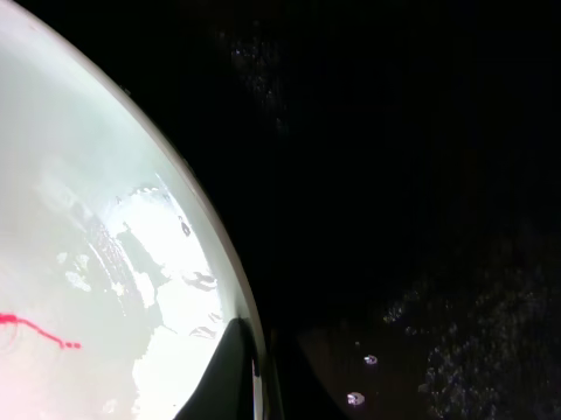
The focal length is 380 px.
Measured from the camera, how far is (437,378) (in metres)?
0.10

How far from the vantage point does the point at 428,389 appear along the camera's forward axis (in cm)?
10.3

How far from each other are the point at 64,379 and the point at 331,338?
0.277ft

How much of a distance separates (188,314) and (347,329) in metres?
0.04

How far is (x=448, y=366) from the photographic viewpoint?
0.327 ft

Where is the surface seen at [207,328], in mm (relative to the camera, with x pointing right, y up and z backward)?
(-20, -32, -100)

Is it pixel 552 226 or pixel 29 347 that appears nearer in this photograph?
pixel 552 226

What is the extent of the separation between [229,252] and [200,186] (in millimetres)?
18

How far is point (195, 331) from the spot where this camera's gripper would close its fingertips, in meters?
0.02

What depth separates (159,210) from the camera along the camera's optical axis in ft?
0.29

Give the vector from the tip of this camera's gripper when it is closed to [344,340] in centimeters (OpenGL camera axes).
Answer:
(2.5, 0.0, -0.6)

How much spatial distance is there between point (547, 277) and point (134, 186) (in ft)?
0.31

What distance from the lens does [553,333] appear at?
9.2 cm

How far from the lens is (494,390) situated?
100 millimetres

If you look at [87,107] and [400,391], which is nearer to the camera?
[87,107]

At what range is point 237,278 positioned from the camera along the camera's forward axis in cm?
9.4

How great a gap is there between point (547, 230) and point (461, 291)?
0.071 feet

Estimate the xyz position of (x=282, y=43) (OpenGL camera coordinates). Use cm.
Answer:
(0.0, 3.4, -7.7)

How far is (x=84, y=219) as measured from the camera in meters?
0.09

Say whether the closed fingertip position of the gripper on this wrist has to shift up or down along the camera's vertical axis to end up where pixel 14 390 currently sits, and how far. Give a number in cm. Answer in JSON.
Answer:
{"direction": "down", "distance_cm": 2.5}

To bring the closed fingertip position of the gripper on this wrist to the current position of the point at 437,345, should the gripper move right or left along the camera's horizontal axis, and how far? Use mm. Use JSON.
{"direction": "right", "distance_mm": 47}

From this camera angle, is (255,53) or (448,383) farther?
(448,383)

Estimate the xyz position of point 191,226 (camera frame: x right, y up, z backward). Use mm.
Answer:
(-22, -4, -90)

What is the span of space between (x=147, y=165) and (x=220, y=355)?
1.76 inches

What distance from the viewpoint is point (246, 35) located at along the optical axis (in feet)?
0.25
